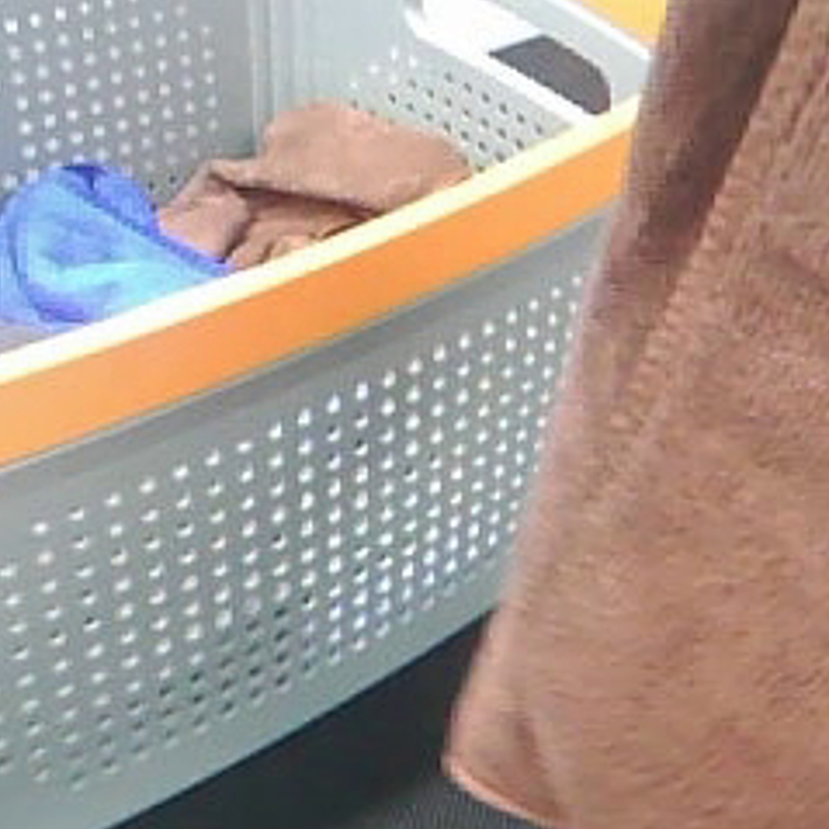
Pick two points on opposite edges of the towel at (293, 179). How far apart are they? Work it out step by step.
Real span ≈ 10.8 cm
Opposite edges: (170, 231), (413, 130)
Span in pixels = √((413 − 170)² + (231 − 130)²) = 263 px
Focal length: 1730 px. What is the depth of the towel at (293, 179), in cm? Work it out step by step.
Distance = focal length × real span / span in pixels = 1730 × 10.8 / 263 = 71.0 cm
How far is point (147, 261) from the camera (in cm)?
65.9
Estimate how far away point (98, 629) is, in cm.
46.2
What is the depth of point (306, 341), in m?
0.440
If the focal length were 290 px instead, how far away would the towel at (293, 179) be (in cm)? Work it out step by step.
Distance = focal length × real span / span in pixels = 290 × 10.8 / 263 = 11.9 cm
